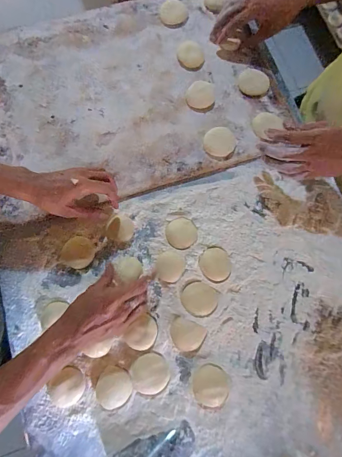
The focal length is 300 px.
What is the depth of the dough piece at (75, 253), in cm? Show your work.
Edges: (60, 253), (95, 253)
Physical size ≈ 6.1 cm
Size in the image = 95 − 60 = 35 px
Depth = focal length × physical size / size in the image = 300 × 6.1 / 35 = 52.3 cm
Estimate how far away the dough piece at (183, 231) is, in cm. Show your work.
Edges: (181, 217), (181, 250)
Physical size ≈ 5.7 cm
Size in the image = 250 − 217 = 33 px
Depth = focal length × physical size / size in the image = 300 × 5.7 / 33 = 51.8 cm
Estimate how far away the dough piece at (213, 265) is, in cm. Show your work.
Edges: (215, 246), (215, 283)
Physical size ≈ 6.1 cm
Size in the image = 283 − 246 = 37 px
Depth = focal length × physical size / size in the image = 300 × 6.1 / 37 = 49.5 cm
